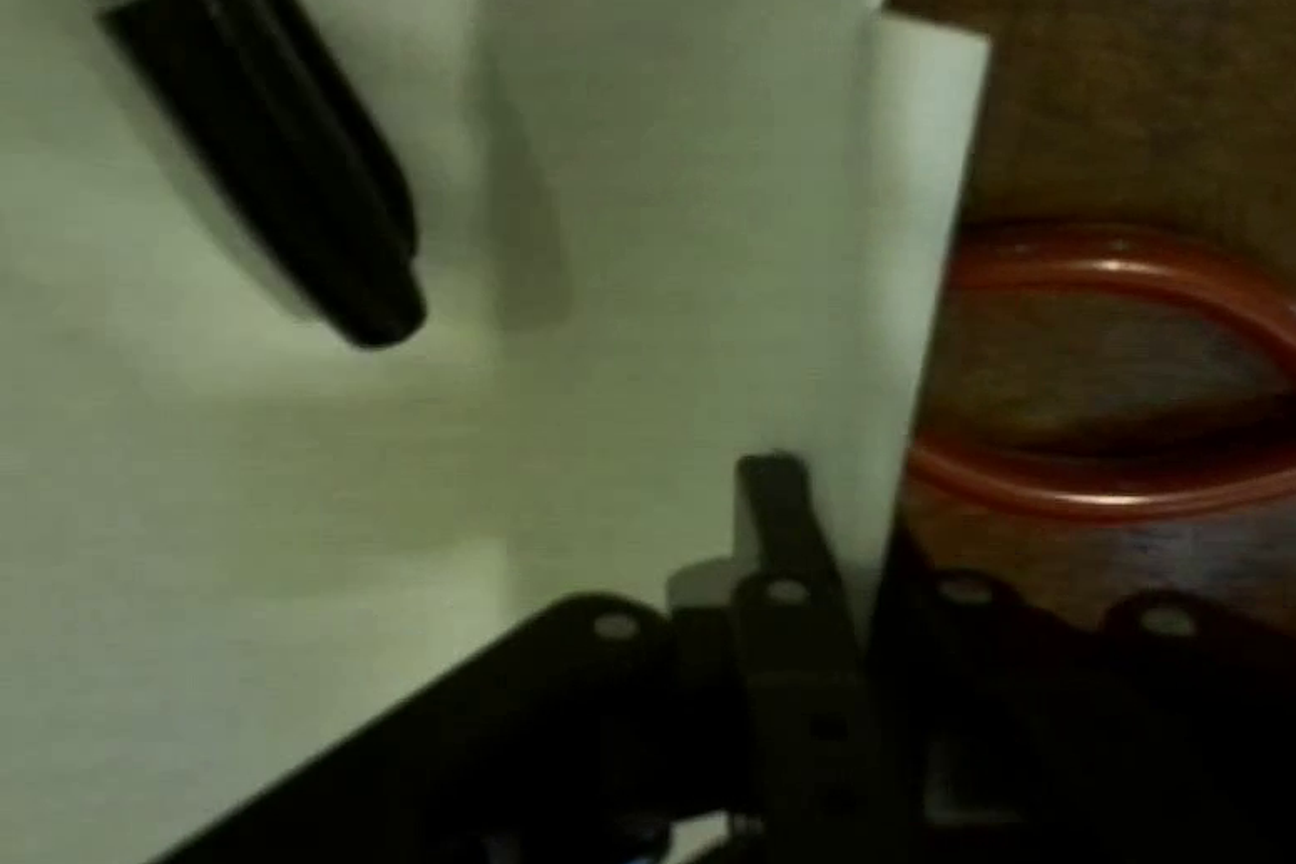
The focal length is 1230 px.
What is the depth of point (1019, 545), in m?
0.201
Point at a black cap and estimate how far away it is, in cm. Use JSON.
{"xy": [270, 137], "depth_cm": 13.2}
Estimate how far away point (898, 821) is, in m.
0.087
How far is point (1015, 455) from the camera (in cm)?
19.0
